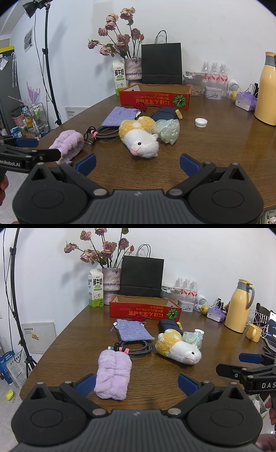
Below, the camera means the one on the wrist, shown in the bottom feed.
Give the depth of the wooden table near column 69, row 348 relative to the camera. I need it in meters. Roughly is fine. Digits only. 0.32
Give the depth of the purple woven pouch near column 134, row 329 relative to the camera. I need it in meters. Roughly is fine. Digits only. 0.42
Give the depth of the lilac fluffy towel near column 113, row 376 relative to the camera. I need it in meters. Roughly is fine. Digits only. 0.19
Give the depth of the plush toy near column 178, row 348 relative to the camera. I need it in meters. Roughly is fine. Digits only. 0.28
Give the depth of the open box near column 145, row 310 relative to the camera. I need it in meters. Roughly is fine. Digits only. 0.55
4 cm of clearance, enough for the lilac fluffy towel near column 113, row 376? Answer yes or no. No
